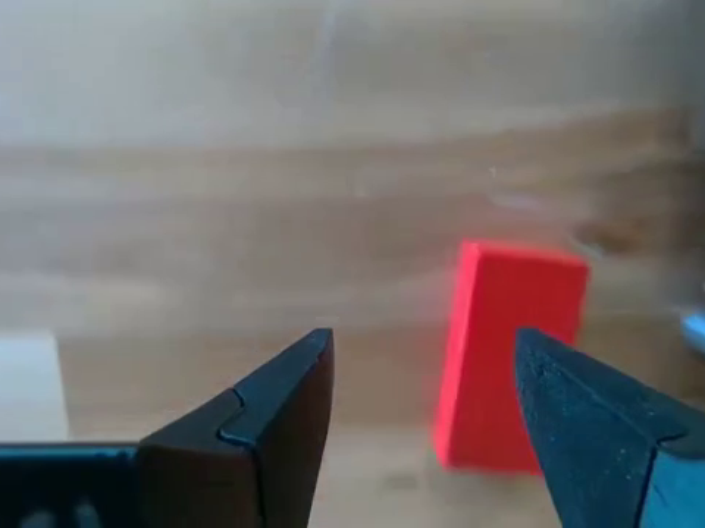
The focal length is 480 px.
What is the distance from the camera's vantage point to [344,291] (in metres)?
0.140

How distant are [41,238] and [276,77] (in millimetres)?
80

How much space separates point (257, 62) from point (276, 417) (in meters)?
0.100

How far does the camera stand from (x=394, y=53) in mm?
129

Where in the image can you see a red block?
(510, 352)

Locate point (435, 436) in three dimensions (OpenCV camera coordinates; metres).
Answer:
(0.026, 0.053, 0.144)

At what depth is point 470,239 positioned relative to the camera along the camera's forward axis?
0.446 ft

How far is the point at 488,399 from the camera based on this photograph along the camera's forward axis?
128mm

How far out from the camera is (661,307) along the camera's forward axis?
13.7cm

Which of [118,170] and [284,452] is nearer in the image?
[284,452]

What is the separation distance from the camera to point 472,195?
0.135 m

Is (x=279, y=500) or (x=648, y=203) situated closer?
(x=279, y=500)

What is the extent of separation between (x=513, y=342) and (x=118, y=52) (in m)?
0.131

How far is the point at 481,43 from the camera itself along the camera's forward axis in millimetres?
128

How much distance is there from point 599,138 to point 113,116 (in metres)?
0.135

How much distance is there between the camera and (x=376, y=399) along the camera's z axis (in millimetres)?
145

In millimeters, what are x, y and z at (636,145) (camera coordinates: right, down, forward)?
(82, -34, 131)
